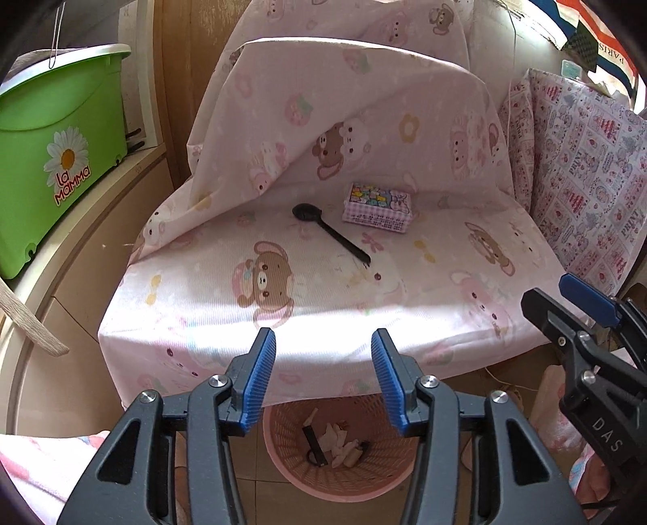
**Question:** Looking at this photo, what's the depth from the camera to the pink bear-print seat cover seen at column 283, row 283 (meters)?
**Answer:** 0.204 meters.

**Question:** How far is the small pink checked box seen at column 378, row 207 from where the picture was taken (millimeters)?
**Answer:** That's 246 millimeters.

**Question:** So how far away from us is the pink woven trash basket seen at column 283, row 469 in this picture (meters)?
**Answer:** The camera is 0.246 meters from the pink woven trash basket seen at column 283, row 469.

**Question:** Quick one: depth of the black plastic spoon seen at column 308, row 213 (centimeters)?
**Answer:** Roughly 27.2 centimeters.

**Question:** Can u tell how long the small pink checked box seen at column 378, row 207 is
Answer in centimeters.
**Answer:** Around 7.3 centimeters, longest side.

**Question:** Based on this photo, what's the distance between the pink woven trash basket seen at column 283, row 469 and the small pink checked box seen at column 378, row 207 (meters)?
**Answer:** Straight line: 0.345 meters.

